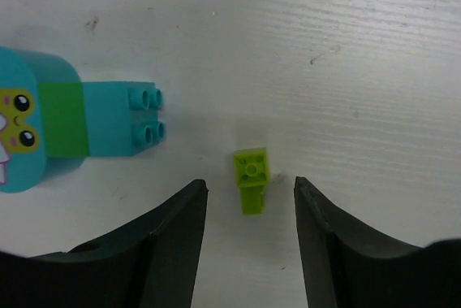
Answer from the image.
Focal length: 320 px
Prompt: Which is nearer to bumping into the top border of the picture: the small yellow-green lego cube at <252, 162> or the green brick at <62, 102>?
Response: the green brick

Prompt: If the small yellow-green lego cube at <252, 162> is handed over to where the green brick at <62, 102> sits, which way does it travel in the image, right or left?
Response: left

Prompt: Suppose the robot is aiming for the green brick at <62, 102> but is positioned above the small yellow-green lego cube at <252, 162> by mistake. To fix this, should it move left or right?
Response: left

